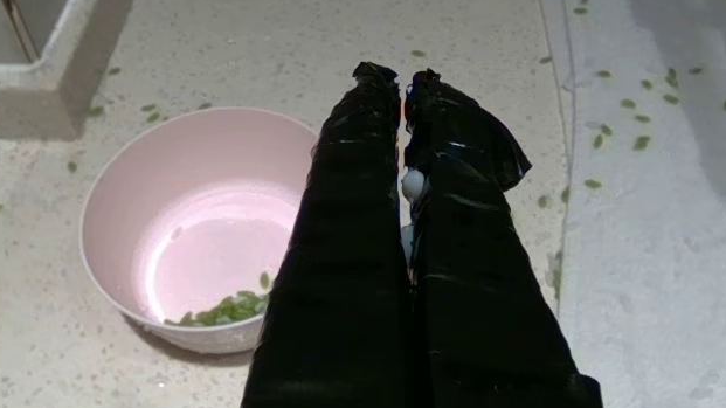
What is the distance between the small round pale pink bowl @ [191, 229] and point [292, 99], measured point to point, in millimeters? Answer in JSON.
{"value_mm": 105}

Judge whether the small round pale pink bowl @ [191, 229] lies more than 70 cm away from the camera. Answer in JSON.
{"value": false}

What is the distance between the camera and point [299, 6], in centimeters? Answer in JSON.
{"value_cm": 50}

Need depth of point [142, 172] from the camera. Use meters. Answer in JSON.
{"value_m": 0.37}

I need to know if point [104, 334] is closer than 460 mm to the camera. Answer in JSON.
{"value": true}

